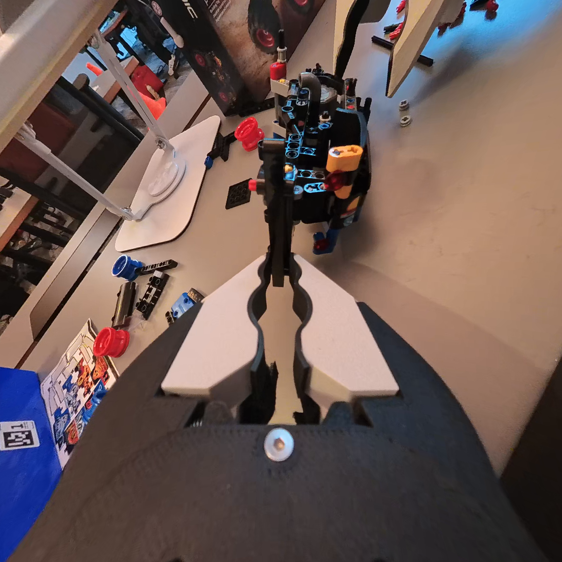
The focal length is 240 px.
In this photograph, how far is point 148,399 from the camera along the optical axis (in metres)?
0.062

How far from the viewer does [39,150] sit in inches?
9.28

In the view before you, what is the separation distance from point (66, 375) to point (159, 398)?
0.345m

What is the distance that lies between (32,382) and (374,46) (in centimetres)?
58.2

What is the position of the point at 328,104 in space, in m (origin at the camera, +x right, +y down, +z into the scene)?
(0.036, -0.131, 0.176)

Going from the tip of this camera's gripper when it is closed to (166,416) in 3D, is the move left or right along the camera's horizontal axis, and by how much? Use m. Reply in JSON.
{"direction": "left", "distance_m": 0.028}

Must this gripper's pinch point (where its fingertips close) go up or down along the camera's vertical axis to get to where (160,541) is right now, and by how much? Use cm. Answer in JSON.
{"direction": "down", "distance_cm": 5.7}

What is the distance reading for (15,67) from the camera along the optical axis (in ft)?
0.637

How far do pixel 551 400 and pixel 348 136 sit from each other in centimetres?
16.1

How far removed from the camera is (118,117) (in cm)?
113.0

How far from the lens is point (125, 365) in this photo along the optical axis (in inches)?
9.85

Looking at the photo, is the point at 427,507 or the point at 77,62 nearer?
the point at 427,507

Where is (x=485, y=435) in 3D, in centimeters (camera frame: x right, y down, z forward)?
(9.3, 7.0, 10.7)

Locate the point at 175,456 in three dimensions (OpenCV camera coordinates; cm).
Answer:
(-2.1, 3.5, 4.7)

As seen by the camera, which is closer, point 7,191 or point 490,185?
point 490,185

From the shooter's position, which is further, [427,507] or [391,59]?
[391,59]

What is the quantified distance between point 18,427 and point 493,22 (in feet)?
1.893

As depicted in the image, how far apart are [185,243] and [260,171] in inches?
7.99

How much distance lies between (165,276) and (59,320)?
24.9cm

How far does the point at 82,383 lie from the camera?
0.275 meters

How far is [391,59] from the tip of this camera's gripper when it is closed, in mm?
162

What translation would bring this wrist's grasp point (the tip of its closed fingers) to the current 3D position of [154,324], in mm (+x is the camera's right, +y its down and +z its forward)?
(-135, 62, 101)

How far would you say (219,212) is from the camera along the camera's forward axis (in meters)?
0.272

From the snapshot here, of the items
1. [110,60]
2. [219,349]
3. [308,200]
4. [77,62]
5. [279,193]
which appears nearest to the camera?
[219,349]

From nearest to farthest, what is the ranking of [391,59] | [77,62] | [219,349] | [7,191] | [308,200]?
1. [219,349]
2. [308,200]
3. [391,59]
4. [7,191]
5. [77,62]

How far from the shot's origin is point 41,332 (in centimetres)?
39.1

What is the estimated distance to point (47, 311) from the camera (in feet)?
1.333
